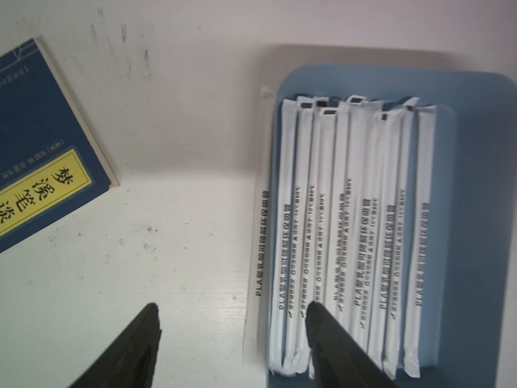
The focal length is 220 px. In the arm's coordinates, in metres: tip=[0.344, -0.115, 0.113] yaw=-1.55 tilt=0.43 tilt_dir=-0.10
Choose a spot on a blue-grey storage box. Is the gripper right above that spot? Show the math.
Blue-grey storage box: at (478, 101)
Where the gripper would land: (233, 244)
Gap right in the image ≈ 0.218 m
Gap up in the image ≈ 0.119 m
Image right, in the arm's axes = (cos(yaw), sin(yaw)) = (cos(-1.55), sin(-1.55)) = (0.021, -1.000)
Image up, in the arm's axes = (-sin(yaw), cos(yaw)) = (1.000, 0.021)
Move = gap right × image right + gap up × image up = 0.218 × (0.021, -1.000) + 0.119 × (1.000, 0.021) = (0.124, -0.216) m
Goal = tip + move = (0.344, -0.115) + (0.124, -0.216) = (0.468, -0.331) m
Distance to move = √(0.124² + (-0.216)²) = 0.249 m
Lined up (within 0.02 m)? 0.249 ≥ 0.02, so no
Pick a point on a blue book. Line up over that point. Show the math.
Blue book: at (19, 163)
Where the gripper would land: (233, 244)
Gap right in the image ≈ -0.177 m
Gap up in the image ≈ 0.069 m
Image right, in the arm's axes = (cos(yaw), sin(yaw)) = (cos(-1.55), sin(-1.55)) = (0.021, -1.000)
Image up, in the arm's axes = (-sin(yaw), cos(yaw)) = (1.000, 0.021)
Move = gap right × image right + gap up × image up = -0.177 × (0.021, -1.000) + 0.069 × (1.000, 0.021) = (0.065, 0.178) m
Goal = tip + move = (0.344, -0.115) + (0.065, 0.178) = (0.409, 0.063) m
Distance to move = √(0.065² + 0.178²) = 0.189 m
Lined up before the move (within 0.02 m)? 0.189 ≥ 0.02, so no
